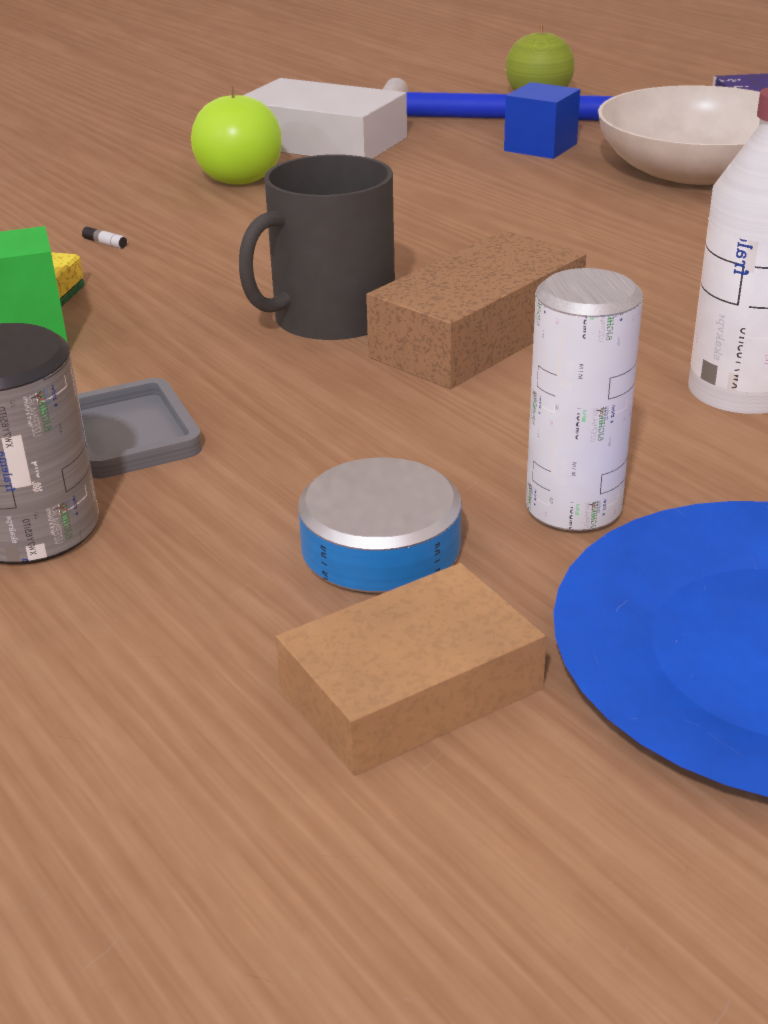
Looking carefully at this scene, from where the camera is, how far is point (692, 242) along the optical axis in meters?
1.020

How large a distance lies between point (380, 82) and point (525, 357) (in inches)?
28.74

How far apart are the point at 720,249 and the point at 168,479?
1.163 feet

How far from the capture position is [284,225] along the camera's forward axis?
0.848 m

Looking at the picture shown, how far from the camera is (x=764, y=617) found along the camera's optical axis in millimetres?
604

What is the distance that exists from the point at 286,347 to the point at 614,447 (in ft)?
1.006

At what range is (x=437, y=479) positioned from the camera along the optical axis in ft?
2.159

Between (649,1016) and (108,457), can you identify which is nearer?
(649,1016)

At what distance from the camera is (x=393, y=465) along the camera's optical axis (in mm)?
671

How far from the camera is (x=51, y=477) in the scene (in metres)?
0.639

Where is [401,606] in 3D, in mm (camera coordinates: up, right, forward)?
(-43, 8, 572)

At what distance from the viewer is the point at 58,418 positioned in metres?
0.630

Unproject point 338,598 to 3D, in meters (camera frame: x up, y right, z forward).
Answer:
(-0.044, -0.023, 0.631)

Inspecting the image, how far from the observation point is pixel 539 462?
660 mm

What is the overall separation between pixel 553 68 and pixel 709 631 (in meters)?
0.908

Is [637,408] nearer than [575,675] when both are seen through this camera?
No

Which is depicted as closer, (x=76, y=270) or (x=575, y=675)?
(x=575, y=675)
